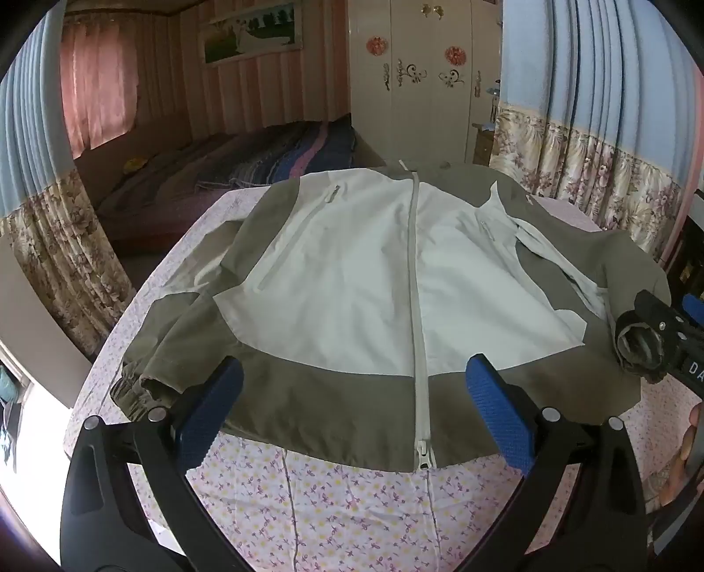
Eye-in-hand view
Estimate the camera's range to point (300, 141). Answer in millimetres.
That's 1875 mm.
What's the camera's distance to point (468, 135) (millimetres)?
2291 mm, roughly.
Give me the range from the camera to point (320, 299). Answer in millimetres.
About 308 mm from the camera.
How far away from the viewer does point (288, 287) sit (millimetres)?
Estimated at 320 mm.
